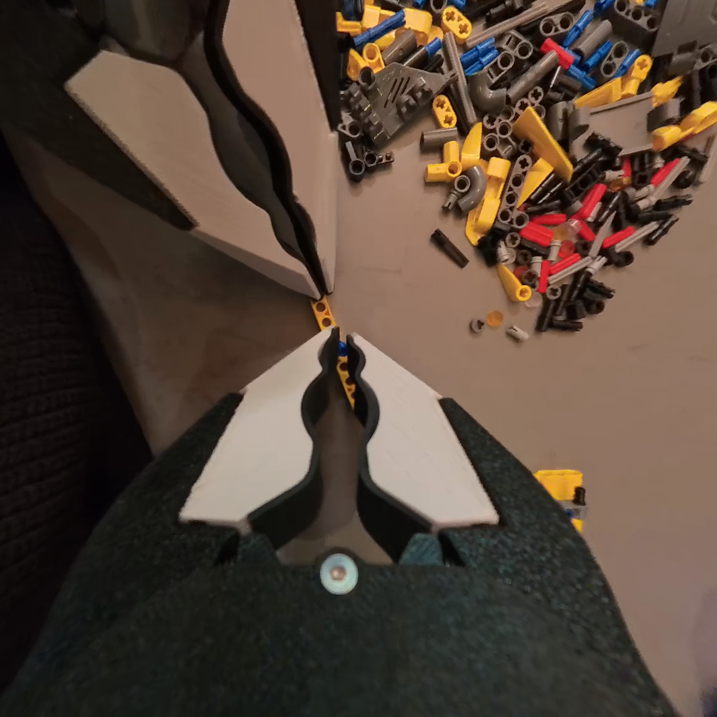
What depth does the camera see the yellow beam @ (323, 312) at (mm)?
162
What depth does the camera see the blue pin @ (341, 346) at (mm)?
126
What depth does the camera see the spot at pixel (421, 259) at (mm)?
170
